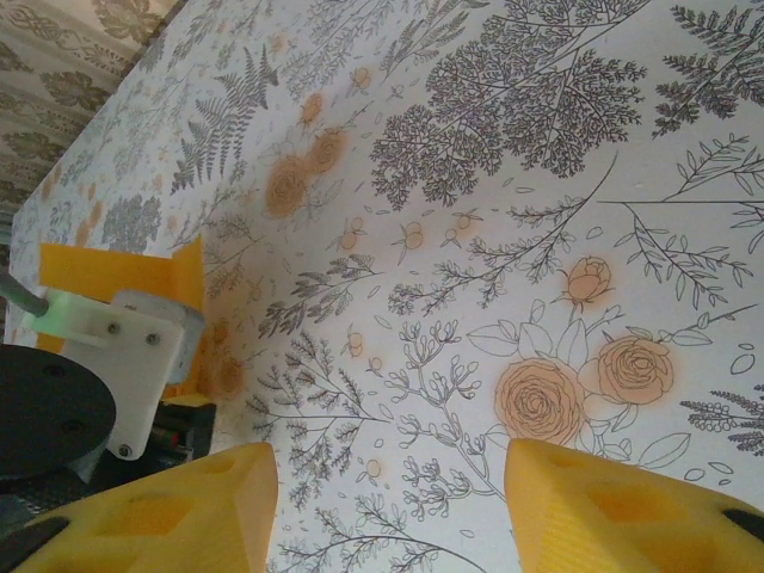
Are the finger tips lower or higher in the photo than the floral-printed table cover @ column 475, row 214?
Lower.
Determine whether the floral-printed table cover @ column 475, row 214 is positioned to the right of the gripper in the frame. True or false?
True.
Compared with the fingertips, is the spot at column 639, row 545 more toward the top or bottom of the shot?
Bottom.
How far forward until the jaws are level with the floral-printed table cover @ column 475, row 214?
6.1 in.
